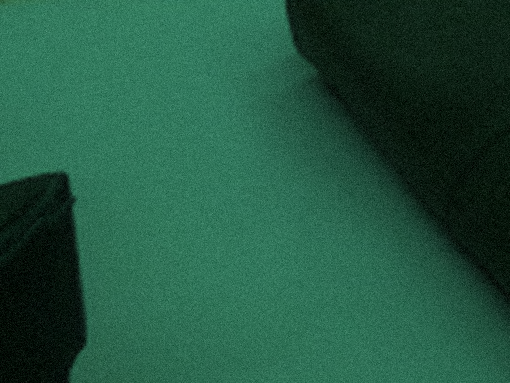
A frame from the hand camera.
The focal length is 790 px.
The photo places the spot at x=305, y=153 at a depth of 315 millimetres.
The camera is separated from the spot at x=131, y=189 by 300 millimetres.
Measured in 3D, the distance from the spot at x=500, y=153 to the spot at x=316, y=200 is 77 millimetres.
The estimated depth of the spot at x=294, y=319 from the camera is 249 millimetres.
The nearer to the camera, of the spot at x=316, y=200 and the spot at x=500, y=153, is the spot at x=500, y=153.
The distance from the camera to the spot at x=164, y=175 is 306 millimetres.
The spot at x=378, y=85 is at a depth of 282 millimetres.
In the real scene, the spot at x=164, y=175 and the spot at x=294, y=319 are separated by 87 millimetres, point to point.
